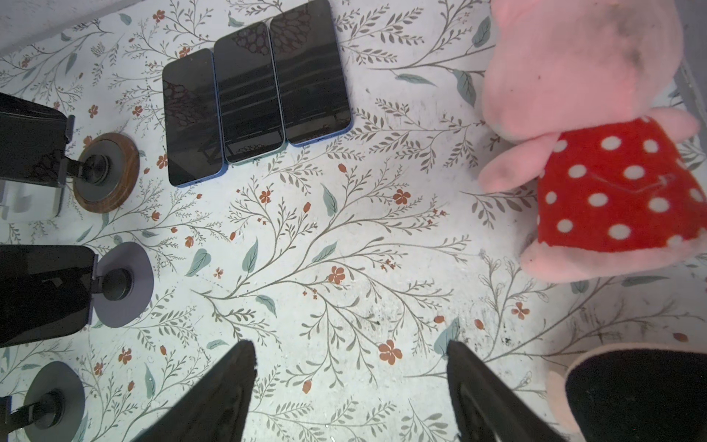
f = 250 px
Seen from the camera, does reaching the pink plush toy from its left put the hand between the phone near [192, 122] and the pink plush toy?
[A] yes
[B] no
A
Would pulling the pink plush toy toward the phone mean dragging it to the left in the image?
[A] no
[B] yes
B
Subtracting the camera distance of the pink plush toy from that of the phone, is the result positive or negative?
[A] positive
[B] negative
A
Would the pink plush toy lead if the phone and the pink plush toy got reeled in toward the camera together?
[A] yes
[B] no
A
